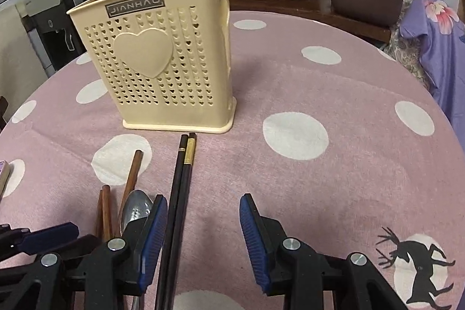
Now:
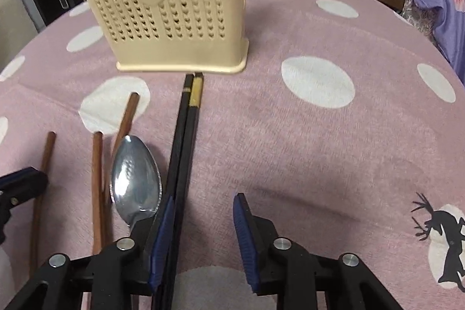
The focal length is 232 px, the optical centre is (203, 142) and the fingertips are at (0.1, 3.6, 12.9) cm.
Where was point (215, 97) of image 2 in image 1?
[205, 156]
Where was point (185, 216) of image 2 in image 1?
[180, 253]
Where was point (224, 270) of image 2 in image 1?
[210, 293]
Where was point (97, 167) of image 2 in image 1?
[108, 215]
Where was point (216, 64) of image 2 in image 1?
[206, 126]
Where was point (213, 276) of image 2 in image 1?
[201, 298]
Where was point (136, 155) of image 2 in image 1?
[141, 205]
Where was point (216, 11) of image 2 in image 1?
[204, 83]
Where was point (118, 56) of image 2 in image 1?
[124, 115]
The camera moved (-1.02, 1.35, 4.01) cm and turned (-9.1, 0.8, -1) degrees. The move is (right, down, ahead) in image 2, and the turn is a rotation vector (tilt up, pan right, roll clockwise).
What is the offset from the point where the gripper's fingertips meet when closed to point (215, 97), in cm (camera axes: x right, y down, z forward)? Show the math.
Same point in image 1: (205, 156)
Lens distortion: small
With the camera's turn undone = (205, 156) rotated by (9.1, -0.8, 1) degrees = (202, 119)
Disparity in y = 119 - 97 = 22 px
Pixels from centre = 119 - 142 = -23 px
Depth = (focal length × move down - pixels from centre × move ahead) / disparity = (232 × 1.35 - (-23) × 4.01) / 22 = (313.2 - (-92.23)) / 22 = 405.43 / 22 = 18.4 cm
Right of the camera = (x - centre x) × depth / focal length = (215 - 203) × 18.4 / 232 = 1.0 cm
Down from the camera = (y - centre y) × depth / focal length = (97 - 142) × 18.4 / 232 = -3.6 cm
Offset = (right, down, depth) - fingertips = (1.0, -3.6, 18.4) - (0.1, 3.6, 12.9) = (0.9, -7.2, 5.5) cm
Between the fingers? no
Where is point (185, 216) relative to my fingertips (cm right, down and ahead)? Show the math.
Same point in image 1: (180, 253)
Lens distortion: too large to triangulate
Depth ≈ 13.4 cm
Right of the camera ≈ -1.1 cm
Down from the camera ≈ 4.5 cm
Offset = (right, down, depth) - fingertips = (-1.1, 4.5, 13.4) - (0.1, 3.6, 12.9) = (-1.2, 0.9, 0.5) cm
Between the fingers? yes
